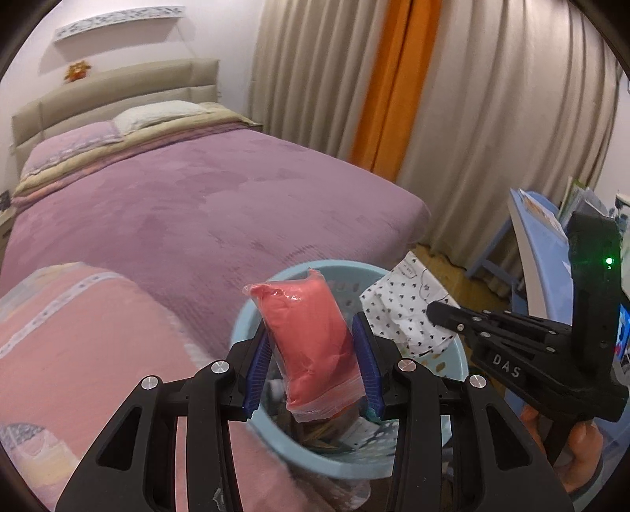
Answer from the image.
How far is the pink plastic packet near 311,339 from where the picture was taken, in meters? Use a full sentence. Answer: The z-distance from the camera to the pink plastic packet near 311,339 is 0.100 meters.
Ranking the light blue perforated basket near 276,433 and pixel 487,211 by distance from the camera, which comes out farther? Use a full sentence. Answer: Of the light blue perforated basket near 276,433 and pixel 487,211, the more distant from the viewpoint is pixel 487,211.
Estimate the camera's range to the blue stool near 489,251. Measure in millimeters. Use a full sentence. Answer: The camera sees the blue stool near 489,251 at a depth of 1351 millimeters.
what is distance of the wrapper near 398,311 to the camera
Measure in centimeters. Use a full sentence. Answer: Relative to the camera, the wrapper near 398,311 sits at a depth of 19.2 centimeters.
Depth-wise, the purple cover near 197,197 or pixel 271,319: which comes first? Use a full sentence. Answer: Depth-wise, of the purple cover near 197,197 and pixel 271,319, the nearer is pixel 271,319.
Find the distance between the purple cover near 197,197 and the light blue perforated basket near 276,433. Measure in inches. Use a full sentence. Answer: Measured in 3D, the distance from the purple cover near 197,197 to the light blue perforated basket near 276,433 is 29.9 inches.
